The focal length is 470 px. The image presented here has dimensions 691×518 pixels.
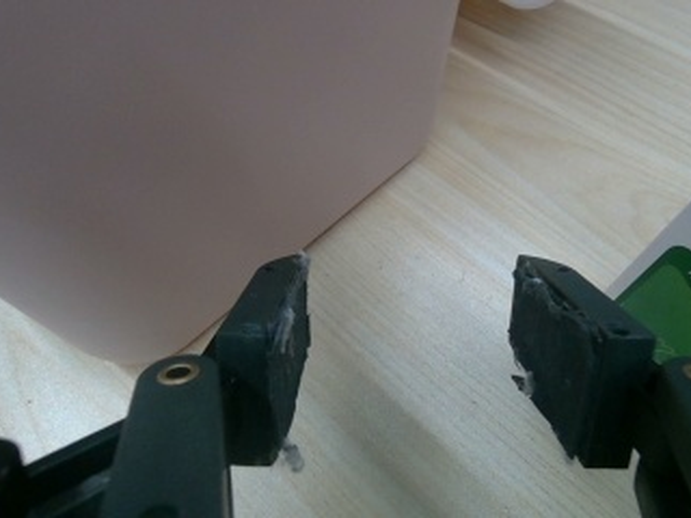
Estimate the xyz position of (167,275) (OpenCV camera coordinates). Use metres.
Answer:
(-0.044, 0.004, 0.119)

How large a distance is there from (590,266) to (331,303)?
0.092 metres

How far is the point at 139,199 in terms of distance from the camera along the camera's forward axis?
97 mm

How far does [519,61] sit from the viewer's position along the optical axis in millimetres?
221

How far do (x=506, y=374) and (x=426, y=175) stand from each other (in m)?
0.082

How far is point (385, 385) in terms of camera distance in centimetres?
14.2

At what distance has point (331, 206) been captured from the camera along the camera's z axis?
15.9cm

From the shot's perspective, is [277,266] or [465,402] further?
[465,402]

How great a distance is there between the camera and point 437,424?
0.135 metres

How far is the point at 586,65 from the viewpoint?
0.719ft

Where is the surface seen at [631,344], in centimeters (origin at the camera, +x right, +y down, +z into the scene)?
(4.2, 1.3, 6.7)

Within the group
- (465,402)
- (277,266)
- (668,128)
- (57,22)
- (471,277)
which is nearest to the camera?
(57,22)

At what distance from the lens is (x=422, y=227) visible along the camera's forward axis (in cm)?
17.1

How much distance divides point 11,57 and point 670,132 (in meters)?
0.229

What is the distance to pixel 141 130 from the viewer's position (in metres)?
0.087

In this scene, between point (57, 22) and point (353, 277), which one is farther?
point (353, 277)
